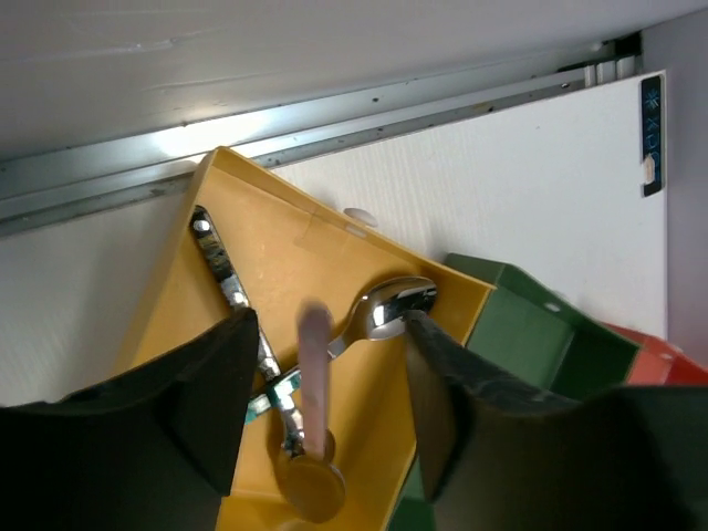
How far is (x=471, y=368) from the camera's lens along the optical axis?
0.09 metres

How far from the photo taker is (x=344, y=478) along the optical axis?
31.7 centimetres

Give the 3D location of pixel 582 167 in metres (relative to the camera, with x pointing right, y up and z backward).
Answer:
(0.209, 0.090, -0.380)

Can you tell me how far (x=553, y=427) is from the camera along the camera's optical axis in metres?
0.04

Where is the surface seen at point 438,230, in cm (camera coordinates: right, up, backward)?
(6.9, 2.9, -32.3)

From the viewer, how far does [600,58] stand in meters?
0.40

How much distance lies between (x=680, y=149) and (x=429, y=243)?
0.30 metres

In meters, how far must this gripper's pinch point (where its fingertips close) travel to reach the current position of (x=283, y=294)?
0.13

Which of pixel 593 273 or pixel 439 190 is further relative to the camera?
pixel 593 273

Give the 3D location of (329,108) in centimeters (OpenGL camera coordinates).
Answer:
(-1.1, 10.5, -28.3)

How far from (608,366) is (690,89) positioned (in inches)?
10.50

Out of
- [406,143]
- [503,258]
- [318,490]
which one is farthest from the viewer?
[503,258]

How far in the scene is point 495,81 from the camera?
33.5 cm

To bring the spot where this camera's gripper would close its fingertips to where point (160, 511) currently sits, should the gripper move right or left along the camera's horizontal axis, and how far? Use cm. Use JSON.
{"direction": "left", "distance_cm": 2.8}

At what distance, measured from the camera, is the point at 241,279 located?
26.4cm

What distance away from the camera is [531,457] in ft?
0.16

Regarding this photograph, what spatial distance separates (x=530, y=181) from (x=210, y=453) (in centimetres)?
33.5

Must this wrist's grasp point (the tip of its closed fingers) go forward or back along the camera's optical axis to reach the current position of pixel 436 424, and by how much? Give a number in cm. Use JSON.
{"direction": "back", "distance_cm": 5.7}

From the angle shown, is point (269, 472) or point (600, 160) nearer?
point (269, 472)

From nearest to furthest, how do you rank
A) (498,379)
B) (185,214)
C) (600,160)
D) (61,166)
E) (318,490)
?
1. (498,379)
2. (185,214)
3. (61,166)
4. (318,490)
5. (600,160)

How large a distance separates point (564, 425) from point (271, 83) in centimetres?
21.2

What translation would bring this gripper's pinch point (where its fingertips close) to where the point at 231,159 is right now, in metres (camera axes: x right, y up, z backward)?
(-0.050, 0.070, -0.062)

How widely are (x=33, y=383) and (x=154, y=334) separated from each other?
0.208 feet

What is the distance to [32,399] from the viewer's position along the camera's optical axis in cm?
22.8

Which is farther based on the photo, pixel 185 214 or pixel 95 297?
pixel 95 297

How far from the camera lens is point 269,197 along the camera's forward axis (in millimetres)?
256

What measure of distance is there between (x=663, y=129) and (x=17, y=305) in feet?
1.77
